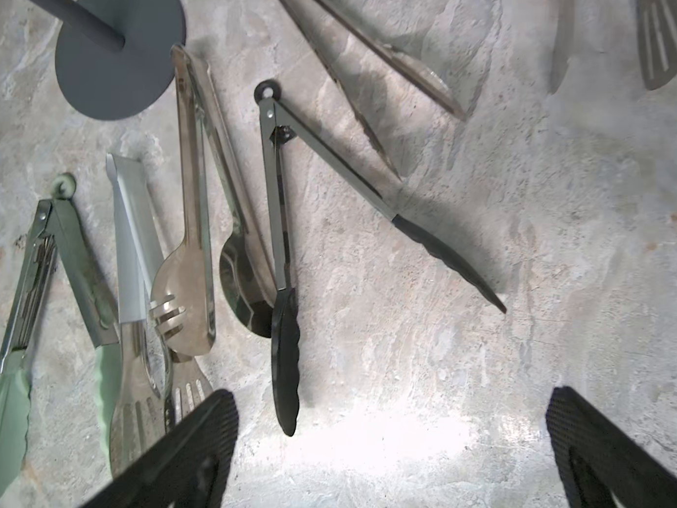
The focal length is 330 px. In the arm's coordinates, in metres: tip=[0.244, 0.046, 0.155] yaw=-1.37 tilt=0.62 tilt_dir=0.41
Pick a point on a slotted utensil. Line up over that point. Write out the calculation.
Slotted utensil: pixel (659, 30)
Going straight down, the gripper lands at: (417, 322)
Gap right in the image ≈ 0.179 m
Gap up in the image ≈ 0.200 m
Image right, in the arm's axes = (cos(yaw), sin(yaw)) = (cos(-1.37), sin(-1.37)) = (0.199, -0.980)
Image up, in the arm's axes = (-sin(yaw), cos(yaw)) = (0.980, 0.199)
Move = gap right × image right + gap up × image up = 0.179 × (0.199, -0.980) + 0.200 × (0.980, 0.199) = (0.232, -0.136) m
New position = tip + move = (0.244, 0.046) + (0.232, -0.136) = (0.476, -0.090) m
Distance to move = √(0.232² + (-0.136)²) = 0.269 m
Lined up before moving (within 0.02 m)? 0.269 ≥ 0.02, so no
